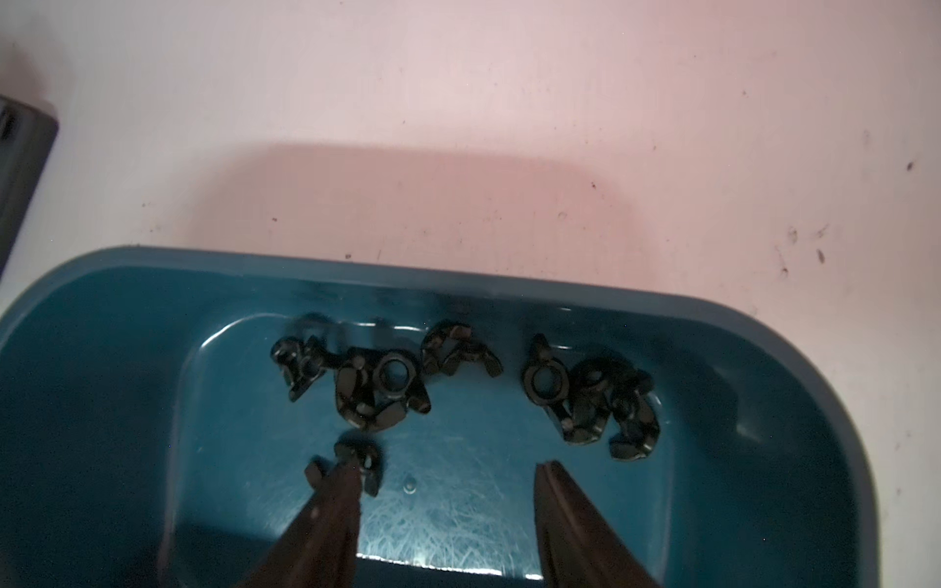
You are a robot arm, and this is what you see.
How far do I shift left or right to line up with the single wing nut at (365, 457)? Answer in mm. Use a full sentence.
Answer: Lining my fingers up with the single wing nut at (365, 457) takes a sideways move of 41 millimetres to the left.
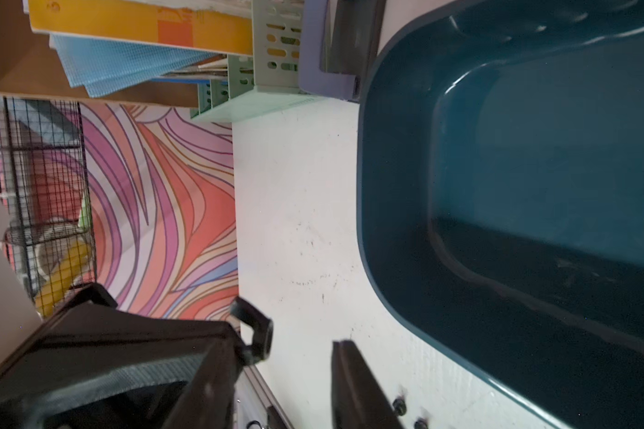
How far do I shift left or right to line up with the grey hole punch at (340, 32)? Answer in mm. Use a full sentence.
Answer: Lining my fingers up with the grey hole punch at (340, 32) takes a sideways move of 48 millimetres to the right.
